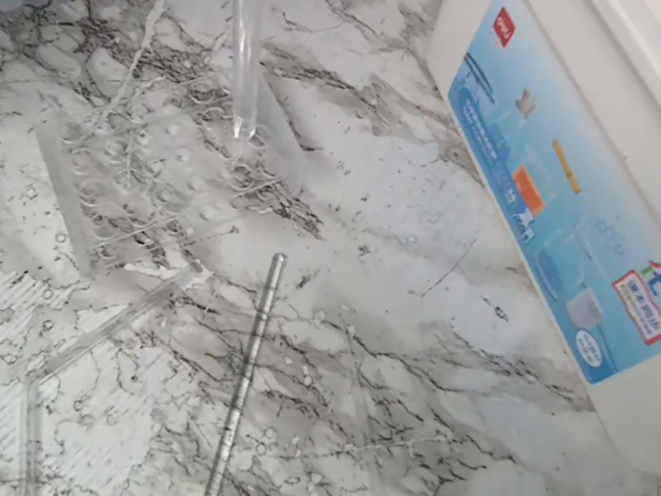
Comparing the spot at x=160, y=412 and the spot at x=484, y=221, the more distant object is the spot at x=484, y=221.
From the viewpoint of this photo, the spot at x=500, y=18 is 34.4 centimetres away.
Of the spot at x=614, y=223 and the spot at x=199, y=207, the one in front from the camera's view is the spot at x=614, y=223.
The camera is separated from the spot at x=316, y=449 by 33.7 centimetres.
The distance separating the spot at x=160, y=412 and the spot at x=316, y=449 is roughly 8.0 centimetres.
Along the camera's viewing axis, the spot at x=195, y=209 is 37.1 centimetres out.
A string stretched from the spot at x=195, y=209 to the spot at x=500, y=18 would measure 19.4 centimetres.
